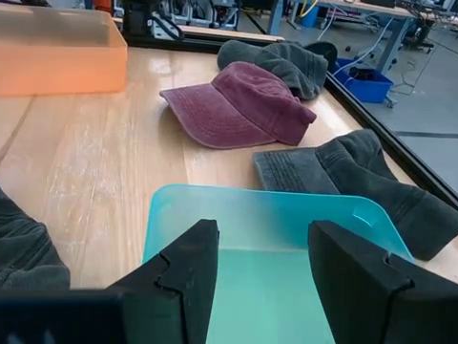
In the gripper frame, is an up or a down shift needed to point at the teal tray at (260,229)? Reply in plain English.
Move down.

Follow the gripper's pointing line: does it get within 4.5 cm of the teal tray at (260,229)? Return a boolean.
false

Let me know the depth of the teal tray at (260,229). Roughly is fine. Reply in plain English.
Depth: 27 cm.

